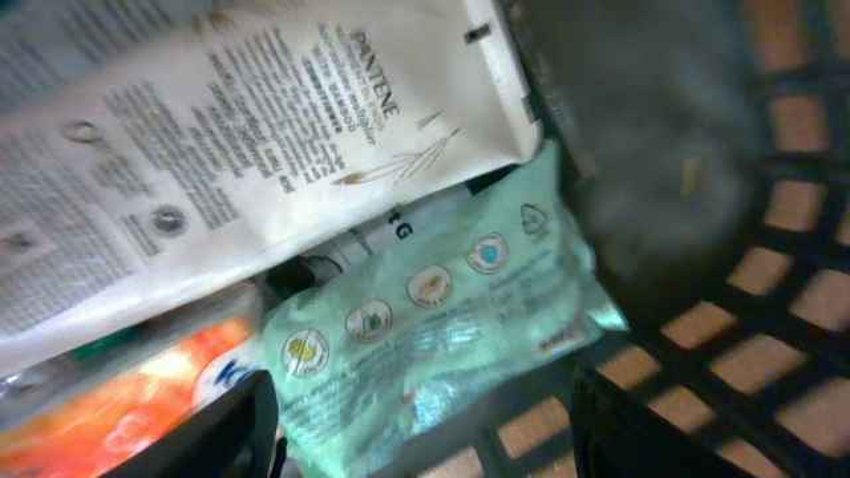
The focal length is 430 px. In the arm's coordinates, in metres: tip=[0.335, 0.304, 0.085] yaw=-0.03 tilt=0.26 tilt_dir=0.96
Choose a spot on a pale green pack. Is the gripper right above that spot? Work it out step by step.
Pale green pack: pixel (470, 304)
Where the gripper would land: (408, 338)
Error right in the image: about 0.018 m
Error up in the image: about 0.009 m
Image right, in the arm's axes = (cos(yaw), sin(yaw)) = (cos(-0.03), sin(-0.03)) = (1.000, -0.030)
Image up, in the arm's axes = (-sin(yaw), cos(yaw)) = (0.030, 1.000)
Move = error right * image right + error up * image up = 0.018 * (1.000, -0.030) + 0.009 * (0.030, 1.000) = (0.018, 0.008) m
New position = tip + move = (0.335, 0.304) + (0.018, 0.008) = (0.353, 0.312) m
Distance to move = sqrt(0.018^2 + 0.008^2) = 0.01970 m
Lined up (within 0.02 m)? 0.01970 < 0.02, so yes
